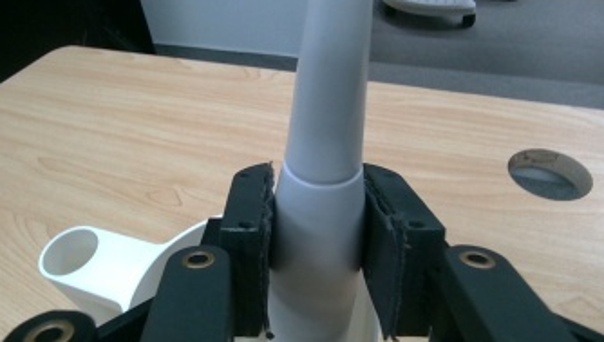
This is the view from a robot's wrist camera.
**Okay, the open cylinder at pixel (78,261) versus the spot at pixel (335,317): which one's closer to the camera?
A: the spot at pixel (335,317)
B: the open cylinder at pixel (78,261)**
A

